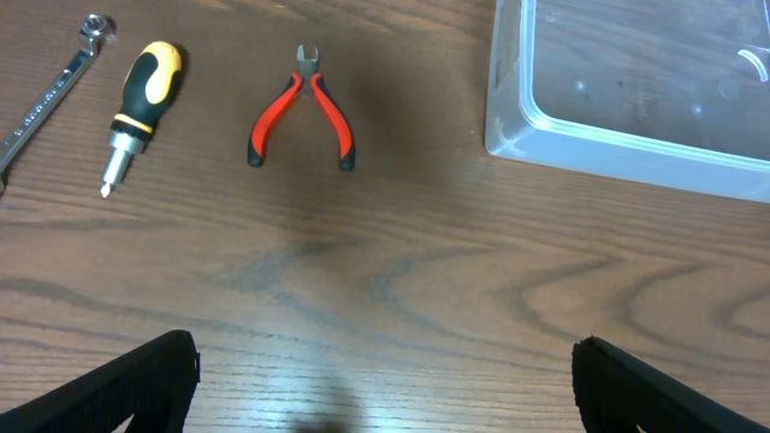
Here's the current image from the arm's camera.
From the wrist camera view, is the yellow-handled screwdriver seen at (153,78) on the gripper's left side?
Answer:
yes
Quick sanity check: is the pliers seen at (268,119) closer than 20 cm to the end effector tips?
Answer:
no
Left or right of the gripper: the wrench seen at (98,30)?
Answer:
left
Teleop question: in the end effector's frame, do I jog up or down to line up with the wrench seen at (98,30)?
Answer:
up
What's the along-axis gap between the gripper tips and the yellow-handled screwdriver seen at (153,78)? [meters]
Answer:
0.220 m
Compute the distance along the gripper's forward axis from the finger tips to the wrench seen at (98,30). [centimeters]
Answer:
25.4 cm
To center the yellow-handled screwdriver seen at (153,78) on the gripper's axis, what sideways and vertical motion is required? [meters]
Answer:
0.167 m to the left / 0.039 m up
